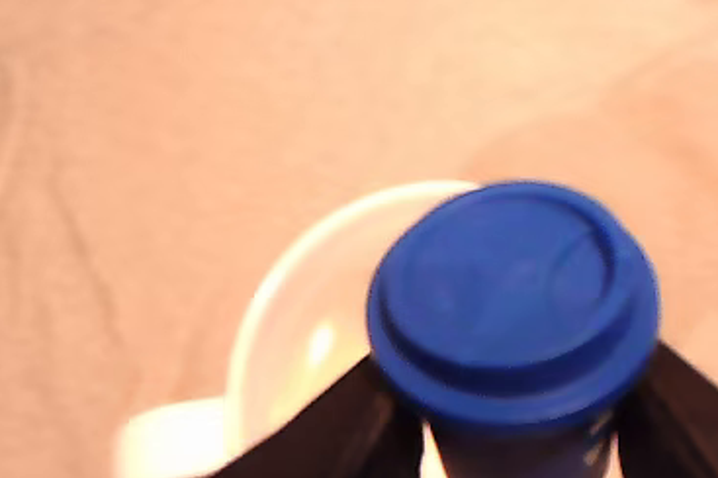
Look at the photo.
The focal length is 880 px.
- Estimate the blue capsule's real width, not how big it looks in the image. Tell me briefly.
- 3.2 centimetres wide.
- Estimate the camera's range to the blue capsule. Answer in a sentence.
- I'd estimate 10.0 centimetres.
